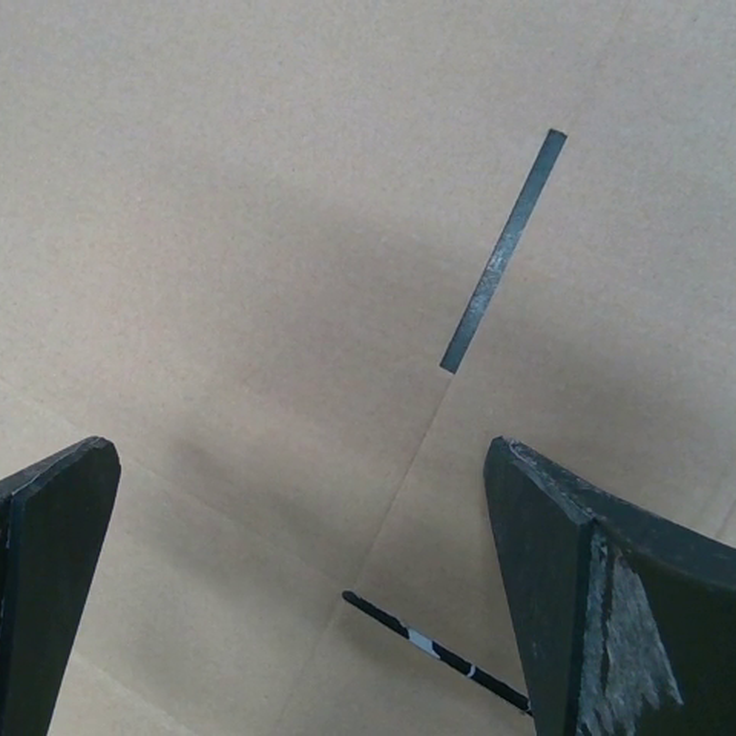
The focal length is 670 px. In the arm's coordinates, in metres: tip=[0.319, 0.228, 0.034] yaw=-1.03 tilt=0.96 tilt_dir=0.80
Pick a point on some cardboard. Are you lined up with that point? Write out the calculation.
Cardboard: at (120, 223)
Spot straight below the gripper: (325, 447)
Error right in the picture ≈ -0.059 m
Error up in the picture ≈ 0.062 m
Picture right, in the arm's axes = (cos(yaw), sin(yaw)) = (cos(-1.03), sin(-1.03)) = (0.515, -0.857)
Picture up, in the arm's axes = (-sin(yaw), cos(yaw)) = (0.857, 0.515)
Move = error right × picture right + error up × picture up = -0.059 × (0.515, -0.857) + 0.062 × (0.857, 0.515) = (0.023, 0.082) m
Goal = tip + move = (0.319, 0.228) + (0.023, 0.082) = (0.342, 0.310) m
Distance to move = √(0.023² + 0.082²) = 0.085 m
Lined up (within 0.02 m)? 0.085 ≥ 0.02, so no
